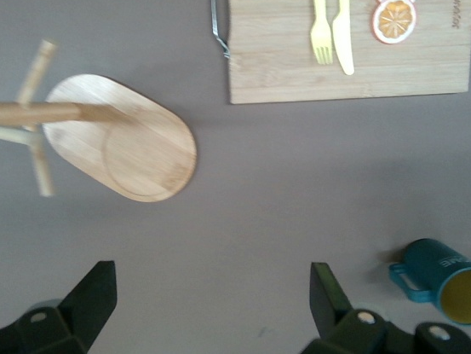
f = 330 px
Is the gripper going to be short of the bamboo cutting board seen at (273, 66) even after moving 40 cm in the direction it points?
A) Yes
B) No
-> B
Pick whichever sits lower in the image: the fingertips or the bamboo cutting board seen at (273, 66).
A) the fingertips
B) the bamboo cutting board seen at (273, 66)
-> A
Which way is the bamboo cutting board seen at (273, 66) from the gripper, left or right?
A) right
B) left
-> A
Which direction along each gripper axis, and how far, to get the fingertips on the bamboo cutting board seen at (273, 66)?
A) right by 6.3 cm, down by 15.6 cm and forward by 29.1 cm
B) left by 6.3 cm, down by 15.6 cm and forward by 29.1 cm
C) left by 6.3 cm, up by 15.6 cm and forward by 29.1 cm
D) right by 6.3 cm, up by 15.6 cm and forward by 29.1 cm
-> D
